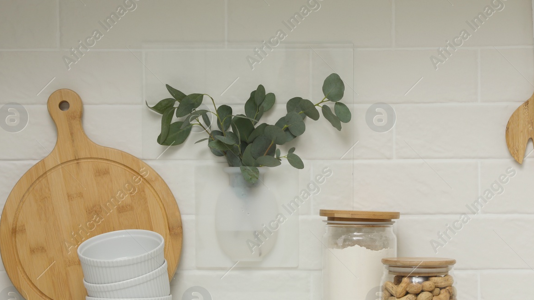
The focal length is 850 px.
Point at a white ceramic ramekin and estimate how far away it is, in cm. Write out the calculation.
Location: (121, 256)
Edges: (80, 263), (163, 247)
Size in pixels = sqrt((163 - 80)^2 + (263 - 247)^2) = 85 px
Physical size: about 11.3 cm
Depth = focal length * physical size / size in pixels = 850 * 11.3 / 85 = 113.0 cm
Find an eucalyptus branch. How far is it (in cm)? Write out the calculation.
Location: (247, 125)
Edges: (162, 129), (350, 117)
Size in pixels = sqrt((350 - 162)^2 + (129 - 117)^2) = 188 px
Physical size: about 26.3 cm
Depth = focal length * physical size / size in pixels = 850 * 26.3 / 188 = 118.9 cm
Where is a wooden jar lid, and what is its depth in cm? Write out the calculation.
Location: (359, 216)
Edges: (320, 214), (399, 216)
Size in pixels = sqrt((399 - 320)^2 + (216 - 214)^2) = 79 px
Physical size: about 10.3 cm
Depth = focal length * physical size / size in pixels = 850 * 10.3 / 79 = 110.8 cm
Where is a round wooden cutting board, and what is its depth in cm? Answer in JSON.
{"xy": [78, 212], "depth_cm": 119.4}
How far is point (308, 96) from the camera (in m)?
1.207
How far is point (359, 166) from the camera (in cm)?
121.1
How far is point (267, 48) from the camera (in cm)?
120.9
